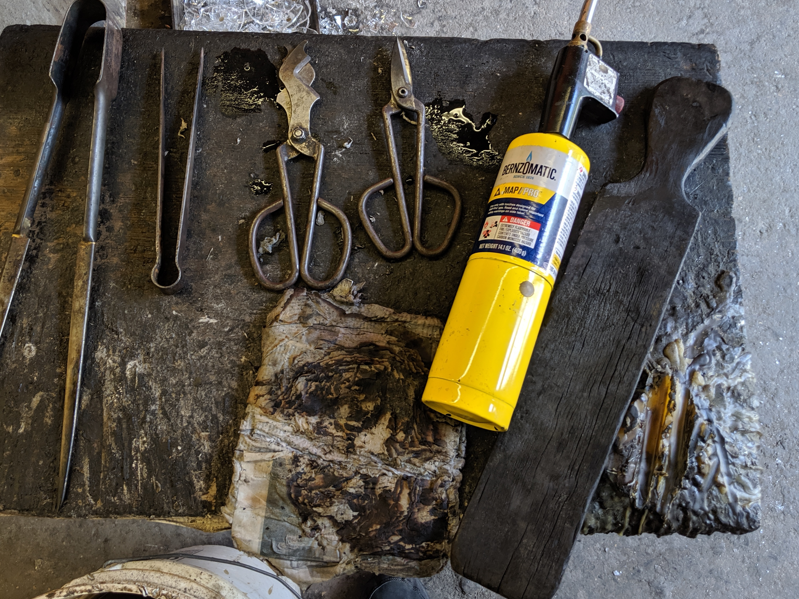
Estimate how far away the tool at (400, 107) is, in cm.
68.3
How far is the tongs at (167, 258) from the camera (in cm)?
67.7
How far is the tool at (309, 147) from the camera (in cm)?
67.8
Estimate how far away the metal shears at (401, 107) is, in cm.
68.3
